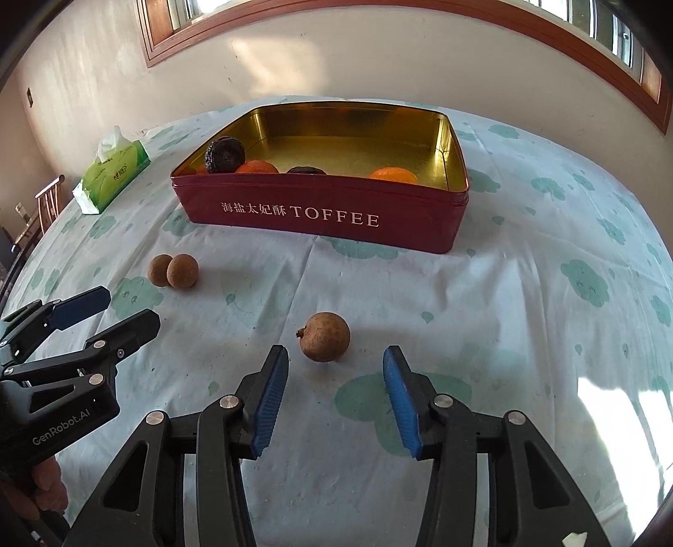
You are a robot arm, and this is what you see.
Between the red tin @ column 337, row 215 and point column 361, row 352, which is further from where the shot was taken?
red tin @ column 337, row 215
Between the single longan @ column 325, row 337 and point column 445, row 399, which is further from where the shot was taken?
single longan @ column 325, row 337
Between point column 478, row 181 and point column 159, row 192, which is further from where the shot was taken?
point column 159, row 192
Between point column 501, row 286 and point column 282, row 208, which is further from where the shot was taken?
point column 282, row 208
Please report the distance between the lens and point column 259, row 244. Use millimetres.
186
